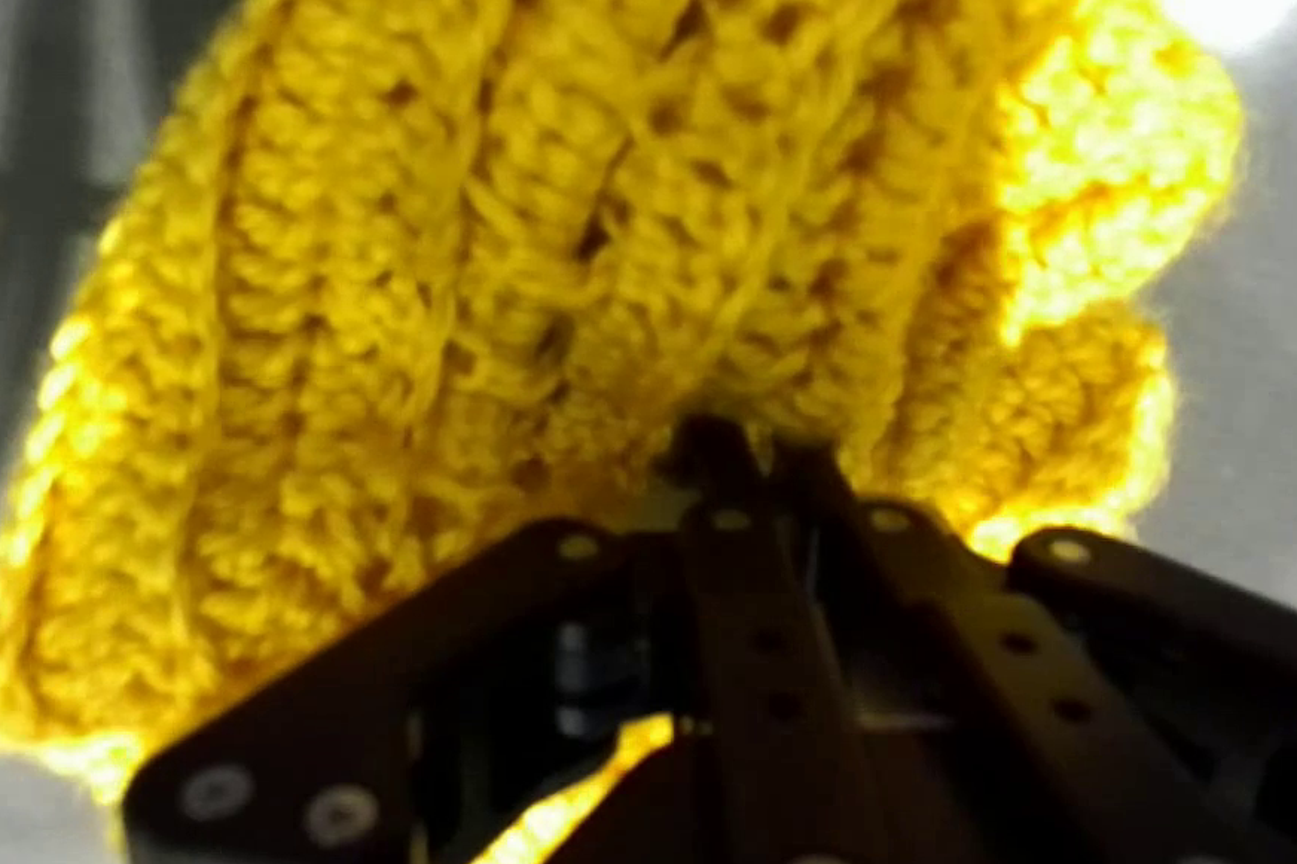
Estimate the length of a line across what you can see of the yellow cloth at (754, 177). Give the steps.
Physical size ≈ 14.8 cm
Opposite edges: (50, 370), (1202, 55)
Size in pixels = √((1202 - 50)² + (370 - 55)²) = 1194 px
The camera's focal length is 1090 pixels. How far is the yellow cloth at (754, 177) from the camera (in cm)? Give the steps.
Distance = focal length · physical size / size in pixels = 1090 · 14.8 / 1194 = 13.5 cm
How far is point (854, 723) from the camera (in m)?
0.088
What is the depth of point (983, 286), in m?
0.146
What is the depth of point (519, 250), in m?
0.134
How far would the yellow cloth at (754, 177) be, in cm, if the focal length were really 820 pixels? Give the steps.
Distance = focal length · physical size / size in pixels = 820 · 14.8 / 1194 = 10.2 cm
